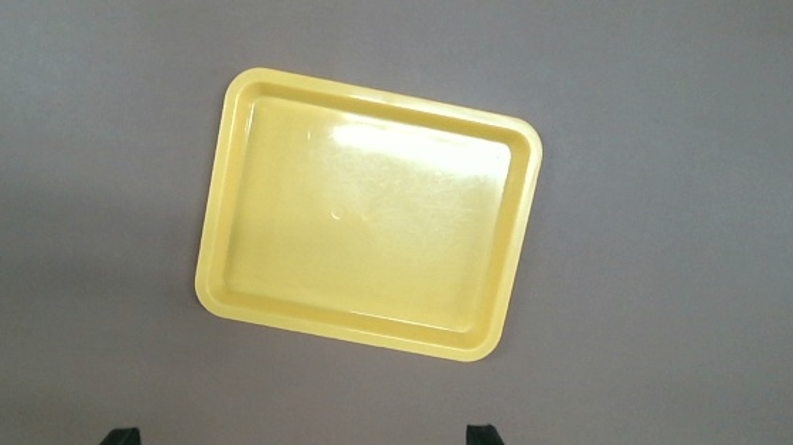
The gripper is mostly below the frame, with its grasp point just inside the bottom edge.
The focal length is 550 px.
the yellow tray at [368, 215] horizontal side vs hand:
right
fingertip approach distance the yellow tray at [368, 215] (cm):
44.4
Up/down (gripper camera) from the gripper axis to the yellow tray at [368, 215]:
up
